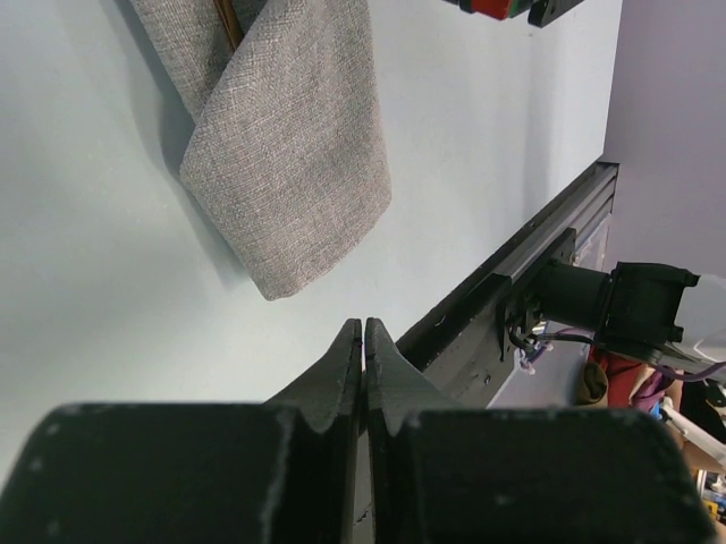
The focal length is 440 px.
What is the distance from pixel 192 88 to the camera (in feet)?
0.446

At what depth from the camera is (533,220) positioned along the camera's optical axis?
462 millimetres

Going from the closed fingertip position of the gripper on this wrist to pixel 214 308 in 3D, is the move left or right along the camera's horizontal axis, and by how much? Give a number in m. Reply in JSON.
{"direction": "left", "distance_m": 0.059}

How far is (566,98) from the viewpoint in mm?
437

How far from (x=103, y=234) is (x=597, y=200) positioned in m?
0.642

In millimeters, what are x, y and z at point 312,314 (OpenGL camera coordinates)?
(-27, -19, -222)

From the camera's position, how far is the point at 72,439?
33mm

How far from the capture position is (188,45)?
0.434 ft

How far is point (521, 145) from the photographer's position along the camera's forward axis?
0.378m

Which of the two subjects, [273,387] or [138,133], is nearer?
[138,133]

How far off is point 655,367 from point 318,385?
46.7 centimetres

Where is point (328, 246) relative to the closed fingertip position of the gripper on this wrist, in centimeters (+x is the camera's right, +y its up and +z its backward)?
(-1.4, 3.0, -3.2)

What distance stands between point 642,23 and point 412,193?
53.6 centimetres

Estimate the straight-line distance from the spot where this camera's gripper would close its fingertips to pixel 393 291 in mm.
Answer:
127

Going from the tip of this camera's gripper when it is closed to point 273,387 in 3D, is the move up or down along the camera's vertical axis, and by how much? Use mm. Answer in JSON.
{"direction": "down", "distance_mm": 36}

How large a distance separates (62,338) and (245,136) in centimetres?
8.5

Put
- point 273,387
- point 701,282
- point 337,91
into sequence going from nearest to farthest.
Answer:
point 337,91 < point 273,387 < point 701,282

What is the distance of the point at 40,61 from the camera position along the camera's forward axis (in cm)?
11.6

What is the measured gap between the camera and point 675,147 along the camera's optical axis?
619mm

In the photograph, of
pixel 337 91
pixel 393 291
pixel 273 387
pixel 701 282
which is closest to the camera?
pixel 337 91

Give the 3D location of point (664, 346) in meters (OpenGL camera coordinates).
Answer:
(0.252, -0.060, -0.372)

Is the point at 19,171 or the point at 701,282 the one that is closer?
the point at 19,171

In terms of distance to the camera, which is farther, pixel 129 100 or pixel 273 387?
pixel 273 387

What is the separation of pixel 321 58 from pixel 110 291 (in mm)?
110

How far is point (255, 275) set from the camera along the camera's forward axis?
0.168 metres

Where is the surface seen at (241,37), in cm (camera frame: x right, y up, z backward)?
(-4.1, 7.7, -14.1)

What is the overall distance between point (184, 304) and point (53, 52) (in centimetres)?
8.7
